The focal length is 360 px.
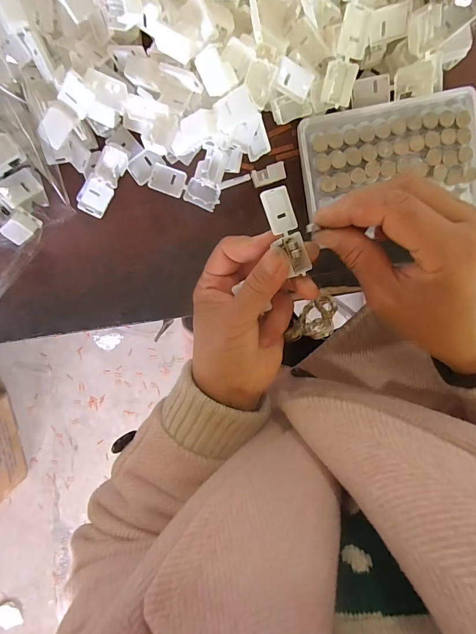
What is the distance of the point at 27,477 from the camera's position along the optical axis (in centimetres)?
112.3

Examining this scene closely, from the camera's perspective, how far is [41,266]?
31.1 centimetres

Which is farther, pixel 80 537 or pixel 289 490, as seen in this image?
pixel 80 537

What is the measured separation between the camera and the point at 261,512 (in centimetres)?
21.2

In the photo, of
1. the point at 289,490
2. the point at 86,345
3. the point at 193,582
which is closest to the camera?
the point at 193,582

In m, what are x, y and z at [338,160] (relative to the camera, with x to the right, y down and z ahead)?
(0.075, -0.116, 0.270)

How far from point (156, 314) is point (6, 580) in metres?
1.381

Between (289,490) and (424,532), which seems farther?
(289,490)

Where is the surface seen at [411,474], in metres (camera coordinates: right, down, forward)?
(0.087, 0.079, 0.182)

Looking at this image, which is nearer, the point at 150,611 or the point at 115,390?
the point at 150,611

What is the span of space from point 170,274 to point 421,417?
21.7 cm

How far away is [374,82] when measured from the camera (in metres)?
0.263

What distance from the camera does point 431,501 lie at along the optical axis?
0.554 feet

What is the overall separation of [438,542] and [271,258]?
6.43 inches

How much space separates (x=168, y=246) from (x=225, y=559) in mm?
227

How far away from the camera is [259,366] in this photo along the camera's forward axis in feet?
0.860

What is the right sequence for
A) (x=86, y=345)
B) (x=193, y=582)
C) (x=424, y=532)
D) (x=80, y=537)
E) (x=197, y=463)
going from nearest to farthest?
(x=424, y=532)
(x=193, y=582)
(x=197, y=463)
(x=80, y=537)
(x=86, y=345)

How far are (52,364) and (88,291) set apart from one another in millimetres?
877

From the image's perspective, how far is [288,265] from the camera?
0.224m

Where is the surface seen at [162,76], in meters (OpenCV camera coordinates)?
(-0.052, -0.165, 0.250)

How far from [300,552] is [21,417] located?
1.150 m

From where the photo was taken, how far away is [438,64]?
0.259 metres

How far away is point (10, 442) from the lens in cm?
104.3
